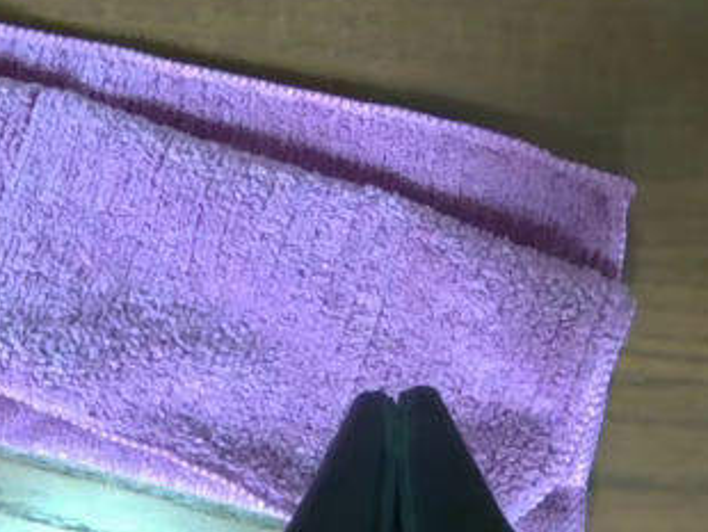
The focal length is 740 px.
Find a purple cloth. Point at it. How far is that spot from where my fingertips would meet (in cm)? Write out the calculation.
Where the fingertips would meet: at (384, 444), depth: about 9.5 cm
Purple cloth: at (90, 252), depth: about 20.2 cm
Ahead = object depth - fingertip depth = 20.2 - 9.5 = 10.7 cm
Right of the fingertips: about -8.0 cm
Down from the fingertips: about -1.3 cm
Total distance = sqrt(ahead^2 + right^2 + down^2) = sqrt(10.7^2 + (-8.0)^2 + (-1.3)^2) = 13.4 cm
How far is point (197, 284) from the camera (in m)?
0.200
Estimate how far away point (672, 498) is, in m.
0.202
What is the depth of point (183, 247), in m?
0.201
